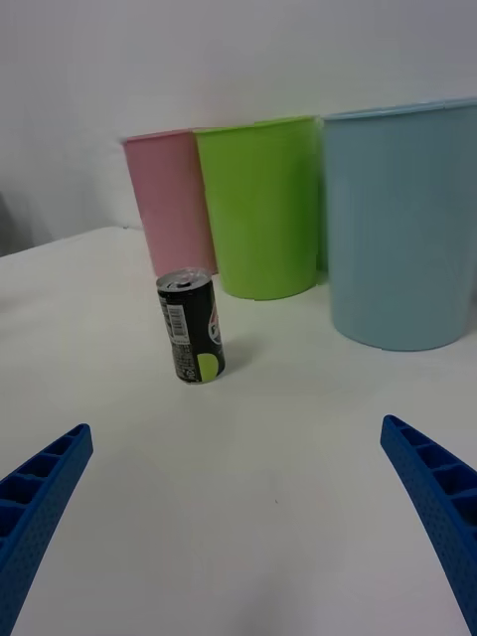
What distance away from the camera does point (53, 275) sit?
0.75 m

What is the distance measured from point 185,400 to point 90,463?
0.10 m

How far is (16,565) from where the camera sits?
8.7cm

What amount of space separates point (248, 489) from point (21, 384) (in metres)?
0.29

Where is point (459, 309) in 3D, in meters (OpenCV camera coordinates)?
(0.219, -0.011, 0.377)

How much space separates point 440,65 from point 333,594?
490mm

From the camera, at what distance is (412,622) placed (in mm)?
191

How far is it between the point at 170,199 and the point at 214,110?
192 millimetres

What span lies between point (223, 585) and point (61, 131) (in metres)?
1.13

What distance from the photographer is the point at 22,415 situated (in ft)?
1.23

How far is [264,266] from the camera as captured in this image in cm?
51.3

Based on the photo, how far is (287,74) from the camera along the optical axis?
529 mm

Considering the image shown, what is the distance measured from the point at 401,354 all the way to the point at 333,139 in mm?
215

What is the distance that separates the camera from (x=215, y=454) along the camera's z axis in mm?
303

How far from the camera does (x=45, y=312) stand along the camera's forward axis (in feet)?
1.94

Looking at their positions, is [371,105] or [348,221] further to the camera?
[371,105]

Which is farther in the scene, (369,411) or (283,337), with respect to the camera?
(283,337)

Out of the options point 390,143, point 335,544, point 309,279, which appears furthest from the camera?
point 309,279

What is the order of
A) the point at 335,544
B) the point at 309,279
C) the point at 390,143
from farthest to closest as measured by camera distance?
the point at 309,279 > the point at 390,143 > the point at 335,544

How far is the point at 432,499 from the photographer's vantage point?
10.1cm

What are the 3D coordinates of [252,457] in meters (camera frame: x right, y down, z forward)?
(0.014, 0.104, 0.297)

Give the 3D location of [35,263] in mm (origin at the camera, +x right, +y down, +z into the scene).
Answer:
(-428, -123, 835)

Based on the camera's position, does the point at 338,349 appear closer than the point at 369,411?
No
